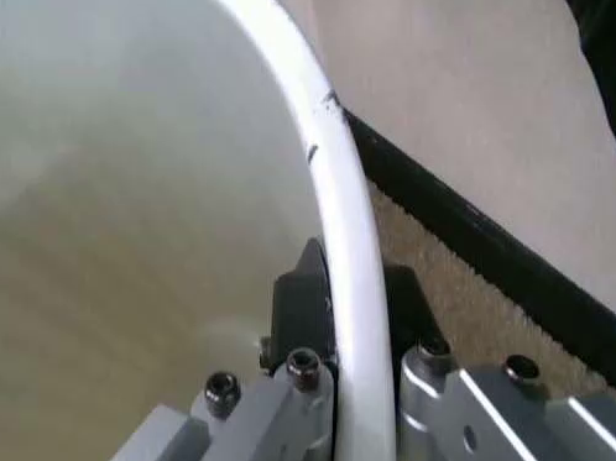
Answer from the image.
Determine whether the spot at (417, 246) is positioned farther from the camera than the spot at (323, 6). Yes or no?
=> Yes.
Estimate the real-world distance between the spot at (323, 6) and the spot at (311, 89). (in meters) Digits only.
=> 0.213
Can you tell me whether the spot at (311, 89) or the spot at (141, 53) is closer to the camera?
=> spot at (311, 89)
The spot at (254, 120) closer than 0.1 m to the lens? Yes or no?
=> No.
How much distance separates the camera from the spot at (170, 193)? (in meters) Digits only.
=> 0.181
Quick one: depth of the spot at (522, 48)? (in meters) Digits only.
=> 0.204
